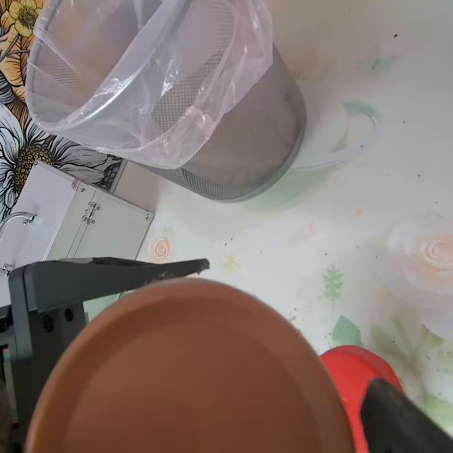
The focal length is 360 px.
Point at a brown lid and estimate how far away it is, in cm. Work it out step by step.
Pixel: (189, 399)
Endpoints: (44, 388), (334, 388)
Size in the image = 334 - 44 = 290 px
Real size ≈ 7.1 cm
Distance = focal length · real size / size in the image = 360 · 7.1 / 290 = 8.8 cm
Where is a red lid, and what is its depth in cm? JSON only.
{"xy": [354, 366], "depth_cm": 27.1}
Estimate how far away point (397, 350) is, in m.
0.36
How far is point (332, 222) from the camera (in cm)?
44.3
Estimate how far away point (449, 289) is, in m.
0.35
